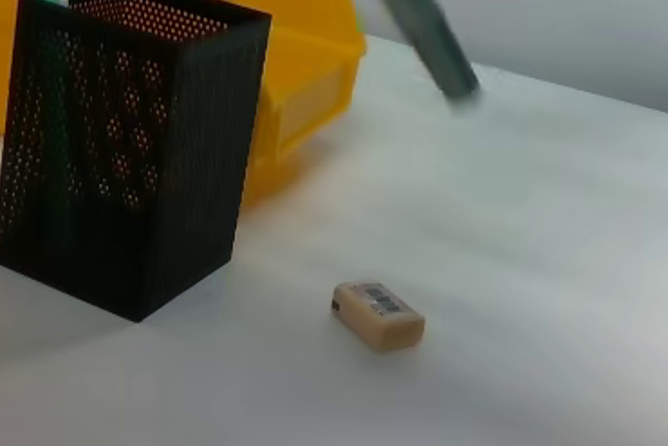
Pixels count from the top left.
### From a fixed spot the same distance from both, which of the pen holder at pixel (136,80) or the eraser would need less zoom to fill the frame? Format: JSON
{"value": "the pen holder"}

### At the same distance, could all of the eraser be captured in a frame sized to just contain the pen holder at pixel (136,80)? Format: JSON
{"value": "yes"}

### Would a small pan to the left move the pen holder at pixel (136,80) closer to the edge of the picture? Format: JSON
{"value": "no"}

### To find the pen holder at pixel (136,80) in a copy of this photo rotated 180 degrees, should you look on the left or right? Format: JSON
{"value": "right"}

